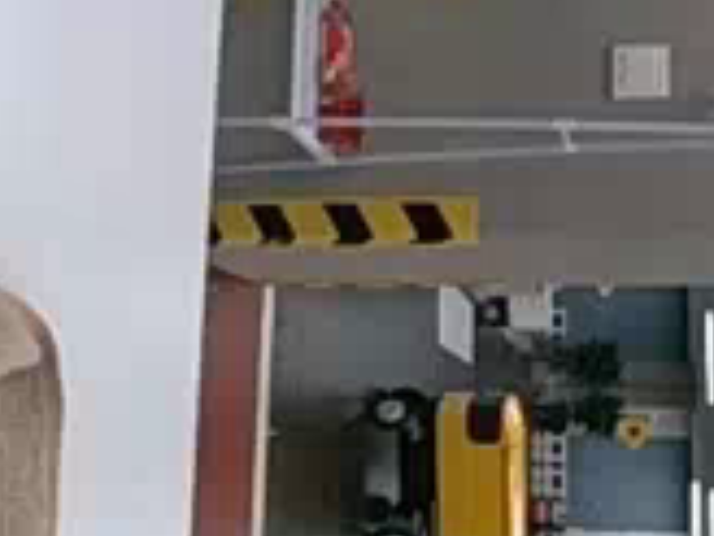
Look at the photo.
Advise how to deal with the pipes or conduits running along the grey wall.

Leave them alone; avoid pulling or bumping them

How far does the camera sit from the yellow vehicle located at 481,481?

That's 14.7 ft.

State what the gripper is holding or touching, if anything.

Nothing that can be seen

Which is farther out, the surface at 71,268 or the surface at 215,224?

The farther one is the surface at 215,224.

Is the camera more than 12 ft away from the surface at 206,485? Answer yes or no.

no

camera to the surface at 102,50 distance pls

1.6 ft from the camera.

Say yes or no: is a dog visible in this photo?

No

